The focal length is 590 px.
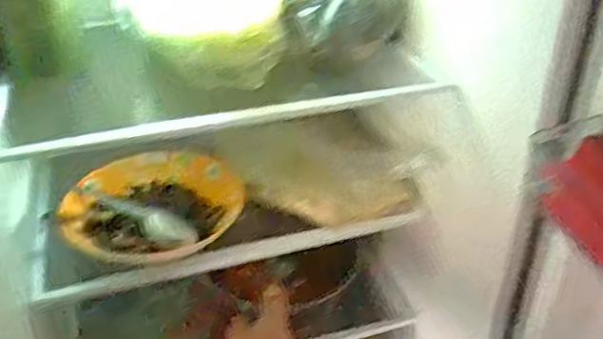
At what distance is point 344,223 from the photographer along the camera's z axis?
622mm

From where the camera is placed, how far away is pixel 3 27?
1.771 feet

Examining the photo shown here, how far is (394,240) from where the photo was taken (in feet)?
2.374

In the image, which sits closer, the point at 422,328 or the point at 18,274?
the point at 18,274

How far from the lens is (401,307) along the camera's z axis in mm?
759

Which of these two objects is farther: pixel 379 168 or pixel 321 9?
pixel 379 168

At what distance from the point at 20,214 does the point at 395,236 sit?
415 mm

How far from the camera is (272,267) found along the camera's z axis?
756 millimetres

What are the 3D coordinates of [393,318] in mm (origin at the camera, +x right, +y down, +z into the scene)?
(119, 193, 764)

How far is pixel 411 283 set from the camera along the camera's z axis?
28.71 inches

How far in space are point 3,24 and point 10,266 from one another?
0.219 meters

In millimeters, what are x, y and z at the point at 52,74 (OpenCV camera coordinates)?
(-243, -92, 577)

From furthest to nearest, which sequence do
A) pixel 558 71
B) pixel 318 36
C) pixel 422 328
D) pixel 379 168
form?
pixel 422 328 > pixel 379 168 > pixel 318 36 > pixel 558 71

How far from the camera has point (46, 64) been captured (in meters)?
0.569

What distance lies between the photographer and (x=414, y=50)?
0.605 m

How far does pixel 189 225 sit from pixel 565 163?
0.390 meters

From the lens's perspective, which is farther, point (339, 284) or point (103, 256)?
point (339, 284)

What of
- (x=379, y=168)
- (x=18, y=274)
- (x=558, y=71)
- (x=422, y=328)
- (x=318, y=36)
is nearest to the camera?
(x=558, y=71)

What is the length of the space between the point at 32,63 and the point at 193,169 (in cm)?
20.1

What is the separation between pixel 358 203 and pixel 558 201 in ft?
1.029

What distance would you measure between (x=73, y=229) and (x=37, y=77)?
152 millimetres

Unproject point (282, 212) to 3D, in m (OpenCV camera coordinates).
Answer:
(-0.020, 0.046, 0.630)

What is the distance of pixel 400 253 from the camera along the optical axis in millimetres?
722
